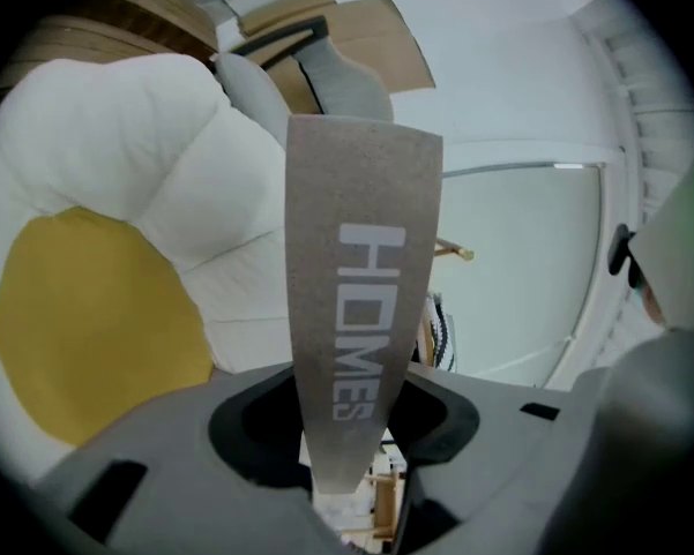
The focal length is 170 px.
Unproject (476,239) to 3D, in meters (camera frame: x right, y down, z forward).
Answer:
(0.742, -0.218, 0.864)

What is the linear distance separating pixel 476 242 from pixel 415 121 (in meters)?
0.718

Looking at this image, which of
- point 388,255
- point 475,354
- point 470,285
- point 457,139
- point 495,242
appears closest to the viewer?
point 388,255

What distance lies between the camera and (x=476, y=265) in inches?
36.49

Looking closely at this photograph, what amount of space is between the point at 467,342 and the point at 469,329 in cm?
12.2

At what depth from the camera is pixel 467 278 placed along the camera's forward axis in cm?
96.7

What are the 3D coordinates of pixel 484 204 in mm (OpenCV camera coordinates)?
(756, -398, 780)

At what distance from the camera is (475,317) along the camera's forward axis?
1.073 metres

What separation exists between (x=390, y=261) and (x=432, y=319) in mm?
602

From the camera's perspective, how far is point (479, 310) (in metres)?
1.047

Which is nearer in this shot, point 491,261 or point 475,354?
point 491,261

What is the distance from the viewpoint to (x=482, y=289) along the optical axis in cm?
98.1

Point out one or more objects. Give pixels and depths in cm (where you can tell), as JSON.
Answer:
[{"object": "yellow cushion", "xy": [77, 315]}, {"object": "spine marked HOMES", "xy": [358, 315], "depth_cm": 5.9}]

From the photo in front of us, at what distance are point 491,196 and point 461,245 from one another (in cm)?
32.6

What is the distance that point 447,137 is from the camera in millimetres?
531

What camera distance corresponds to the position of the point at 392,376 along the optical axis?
2.69 inches

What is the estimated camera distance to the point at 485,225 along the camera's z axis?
2.699 feet

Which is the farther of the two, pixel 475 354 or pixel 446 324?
pixel 475 354
